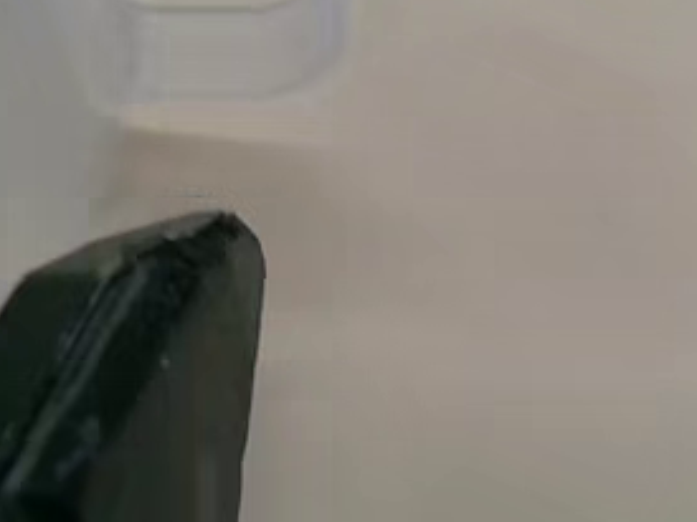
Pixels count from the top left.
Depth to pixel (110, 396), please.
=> 66 mm
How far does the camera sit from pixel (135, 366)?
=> 69 mm
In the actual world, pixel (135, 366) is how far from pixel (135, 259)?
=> 12 mm
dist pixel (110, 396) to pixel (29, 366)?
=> 6 mm
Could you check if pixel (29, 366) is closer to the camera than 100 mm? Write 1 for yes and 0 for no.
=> 1
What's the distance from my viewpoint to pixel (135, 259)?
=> 78 mm
